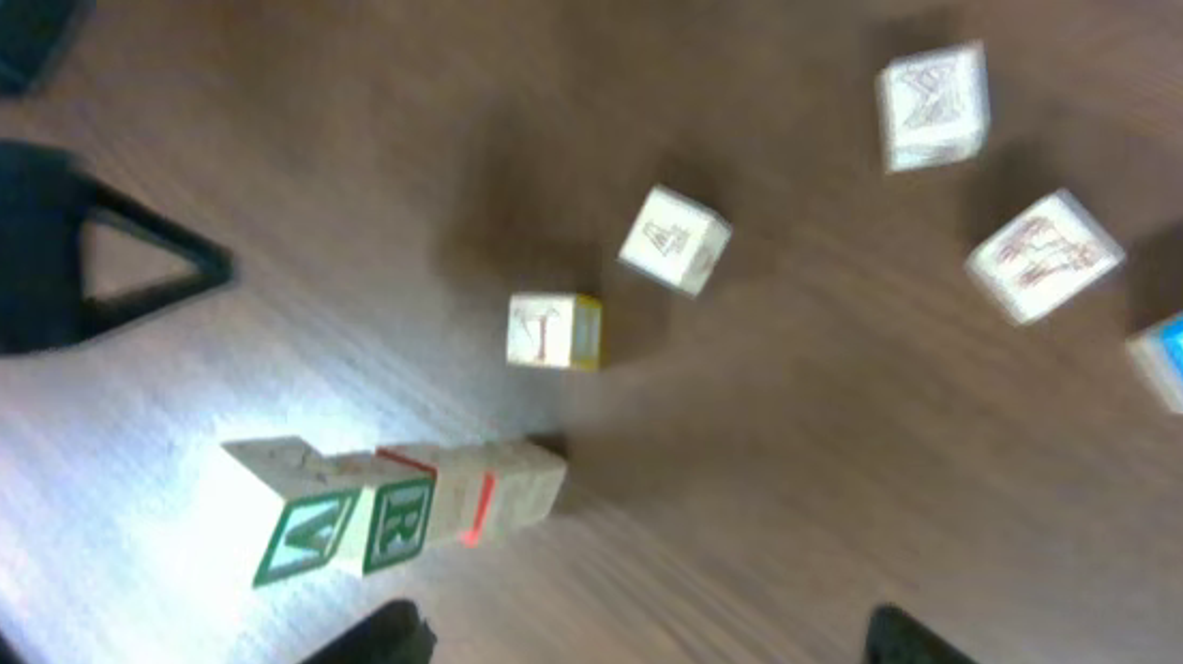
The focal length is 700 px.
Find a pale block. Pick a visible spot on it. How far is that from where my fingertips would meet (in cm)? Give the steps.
Where the fingertips would meet: at (637, 639), depth ≈ 9.5 cm
Pale block: at (1053, 253), depth ≈ 22.8 cm
Forward = object depth - fingertip depth = 22.8 - 9.5 = 13.3 cm
Right of the fingertips ≈ 13.7 cm
Down from the fingertips ≈ -7.8 cm
Total distance = sqrt(forward^2 + right^2 + down^2) = sqrt(13.3^2 + 13.7^2 + (-7.8)^2) = 20.6 cm
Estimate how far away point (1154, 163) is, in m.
0.244
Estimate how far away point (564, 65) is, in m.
0.327
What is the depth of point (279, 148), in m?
0.389
